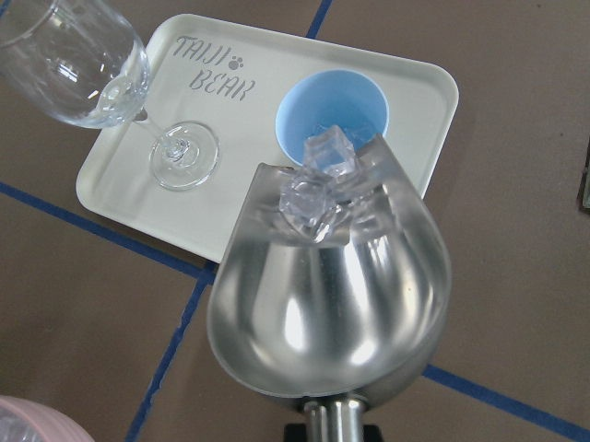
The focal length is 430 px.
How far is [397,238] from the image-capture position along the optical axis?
0.529ft

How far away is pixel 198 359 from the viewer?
0.34 metres

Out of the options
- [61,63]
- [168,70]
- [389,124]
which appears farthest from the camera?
[168,70]

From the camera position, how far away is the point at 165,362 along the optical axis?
1.147 feet

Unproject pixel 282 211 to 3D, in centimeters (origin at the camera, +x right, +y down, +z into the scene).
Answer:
(-0.6, -0.4, 18.3)

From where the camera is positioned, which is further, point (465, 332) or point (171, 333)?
point (171, 333)

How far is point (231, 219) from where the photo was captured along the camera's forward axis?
37.1 cm

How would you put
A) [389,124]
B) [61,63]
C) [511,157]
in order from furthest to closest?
[389,124] > [511,157] > [61,63]

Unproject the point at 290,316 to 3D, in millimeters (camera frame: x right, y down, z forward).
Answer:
(-2, 35, 156)

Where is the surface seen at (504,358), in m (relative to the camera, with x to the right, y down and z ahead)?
(0.146, 0.097, 0.297)

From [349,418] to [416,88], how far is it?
306 mm

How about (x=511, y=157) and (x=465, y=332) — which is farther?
(x=511, y=157)

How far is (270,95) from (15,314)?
31.3cm

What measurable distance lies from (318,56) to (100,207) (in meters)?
0.25

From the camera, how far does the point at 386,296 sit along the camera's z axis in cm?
15.2

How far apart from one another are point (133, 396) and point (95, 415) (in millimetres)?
37

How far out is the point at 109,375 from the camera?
14.05 inches

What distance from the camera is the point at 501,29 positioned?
36.9 centimetres

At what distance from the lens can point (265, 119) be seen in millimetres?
394

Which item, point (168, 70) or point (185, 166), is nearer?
point (185, 166)

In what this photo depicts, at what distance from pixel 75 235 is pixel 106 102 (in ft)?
0.61

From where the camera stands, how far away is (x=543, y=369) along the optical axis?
290 mm
